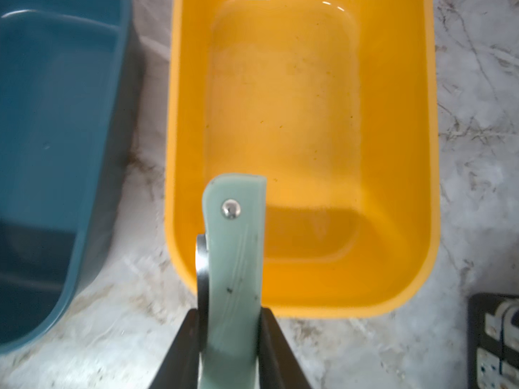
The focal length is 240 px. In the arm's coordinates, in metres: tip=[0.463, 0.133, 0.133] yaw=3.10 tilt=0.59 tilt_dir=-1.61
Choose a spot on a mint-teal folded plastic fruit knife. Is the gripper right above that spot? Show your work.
Mint-teal folded plastic fruit knife: at (231, 254)
Going straight down, the gripper lands at: (231, 321)
Offset right in the image ≈ 0.000 m
Offset up in the image ≈ 0.026 m
Image right, in the arm's axes = (cos(yaw), sin(yaw)) = (cos(3.10), sin(3.10)) = (-0.999, 0.042)
Image up, in the arm's axes = (-sin(yaw), cos(yaw)) = (-0.042, -0.999)
Move = offset right · image right + offset up · image up = 0.000 · (-0.999, 0.042) + 0.026 · (-0.042, -0.999) = (-0.001, -0.026) m
Target = tip + move = (0.463, 0.133) + (-0.001, -0.026) = (0.462, 0.107) m
Length of the move = √((-0.001)² + (-0.026)²) = 0.026 m
Lined up (within 0.02 m)? 0.026 ≥ 0.02, so no
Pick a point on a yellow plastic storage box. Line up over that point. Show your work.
Yellow plastic storage box: at (425, 158)
Going straight down, the gripper lands at: (231, 321)
Offset right in the image ≈ 0.119 m
Offset up in the image ≈ 0.073 m
Image right, in the arm's axes = (cos(yaw), sin(yaw)) = (cos(3.10), sin(3.10)) = (-0.999, 0.042)
Image up, in the arm's axes = (-sin(yaw), cos(yaw)) = (-0.042, -0.999)
Move = offset right · image right + offset up · image up = 0.119 · (-0.999, 0.042) + 0.073 · (-0.042, -0.999) = (-0.122, -0.068) m
Target = tip + move = (0.463, 0.133) + (-0.122, -0.068) = (0.341, 0.065) m
Length of the move = √((-0.122)² + (-0.068)²) = 0.140 m
Lined up to begin with (within 0.02 m)? 0.140 ≥ 0.02, so no
